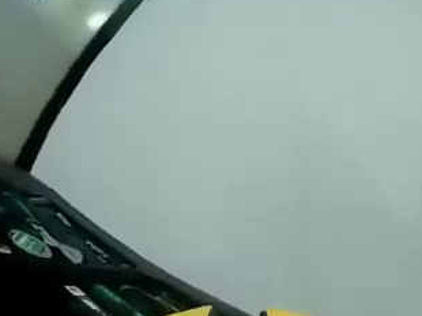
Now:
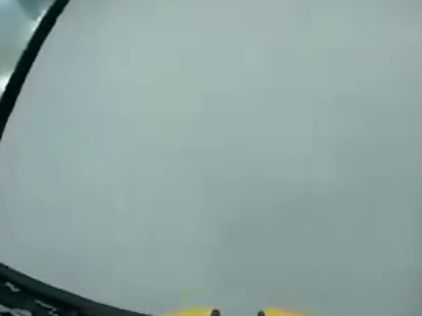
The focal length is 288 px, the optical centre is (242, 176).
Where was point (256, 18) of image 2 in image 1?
[372, 26]
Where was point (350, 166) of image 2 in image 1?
out of view
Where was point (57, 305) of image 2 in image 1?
[108, 252]
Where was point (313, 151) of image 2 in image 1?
[399, 175]
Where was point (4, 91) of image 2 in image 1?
[99, 30]
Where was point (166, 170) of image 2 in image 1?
[252, 150]
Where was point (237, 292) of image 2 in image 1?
[285, 289]
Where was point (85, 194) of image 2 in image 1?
[161, 148]
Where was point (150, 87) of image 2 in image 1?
[254, 63]
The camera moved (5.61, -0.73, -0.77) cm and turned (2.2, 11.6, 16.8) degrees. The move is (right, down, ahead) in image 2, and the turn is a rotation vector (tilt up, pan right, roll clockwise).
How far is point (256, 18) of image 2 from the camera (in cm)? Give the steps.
Same point in image 1: (372, 26)
Lens distortion: too large to triangulate
Estimated depth ≈ 83.2 cm
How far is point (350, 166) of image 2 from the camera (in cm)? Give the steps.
Same point in image 1: out of view, so can't triangulate
Estimated depth ≈ 66.0 cm
